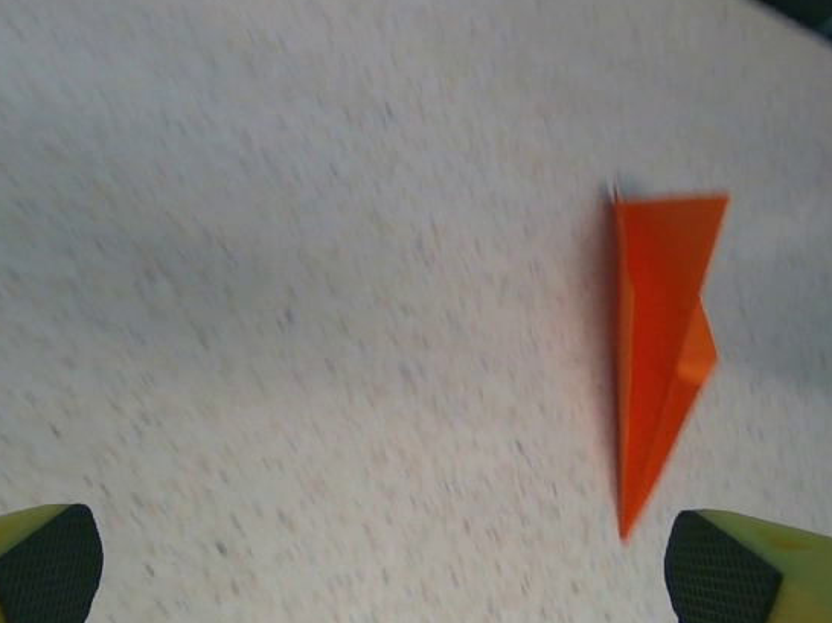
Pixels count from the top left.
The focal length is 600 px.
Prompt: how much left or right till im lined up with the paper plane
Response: Right by 15.7 cm.

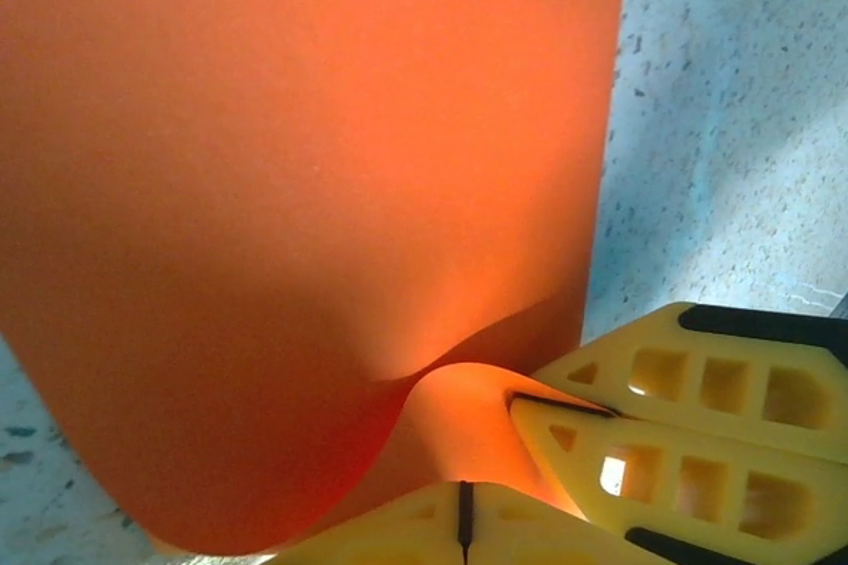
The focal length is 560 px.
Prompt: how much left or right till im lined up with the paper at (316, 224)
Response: Left by 2.0 cm.

